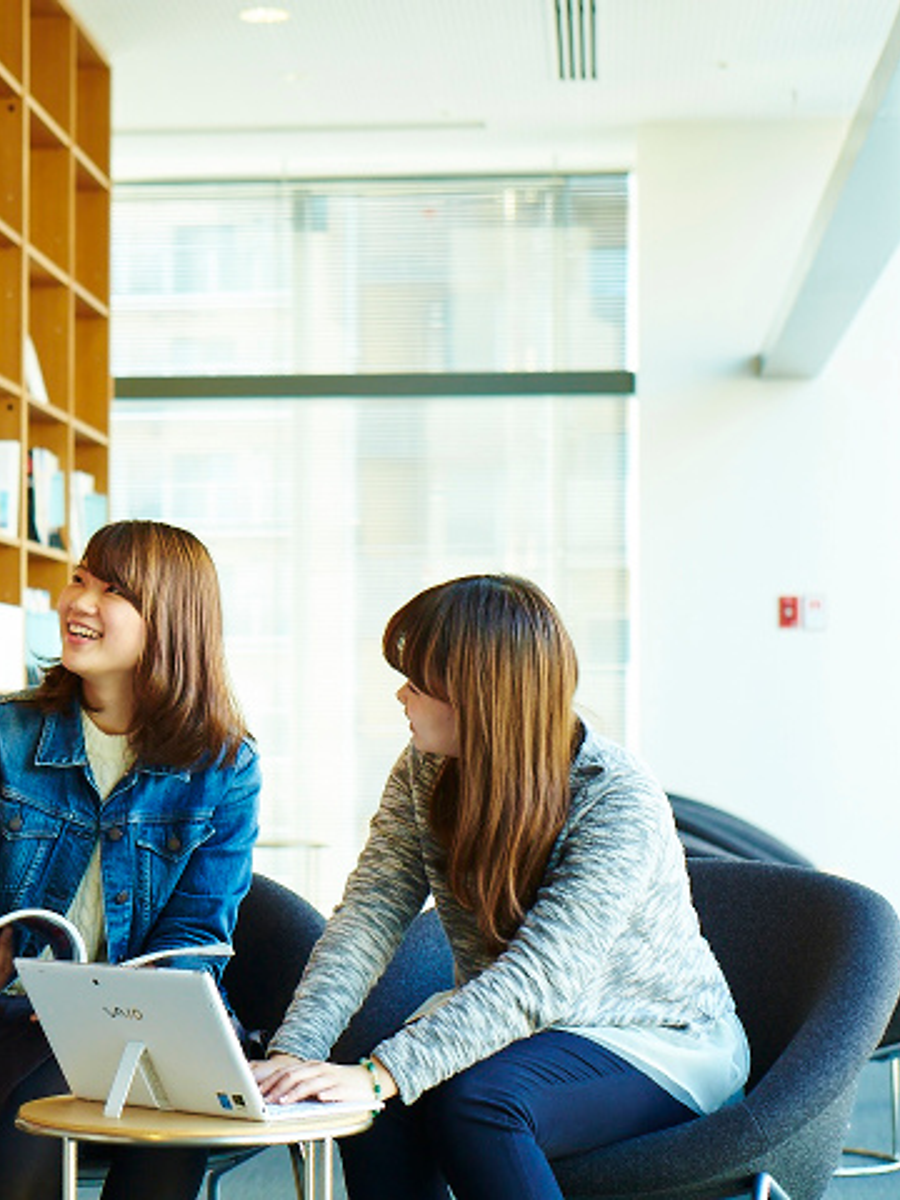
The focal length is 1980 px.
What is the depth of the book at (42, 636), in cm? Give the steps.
Edges: (37, 588), (38, 684)
True span: about 29.6 cm
Span in the image = sqrt((38 - 37)^2 + (684 - 588)^2) = 96 px
Depth = focal length * true span / span in the image = 1980 * 29.6 / 96 = 610.5 cm
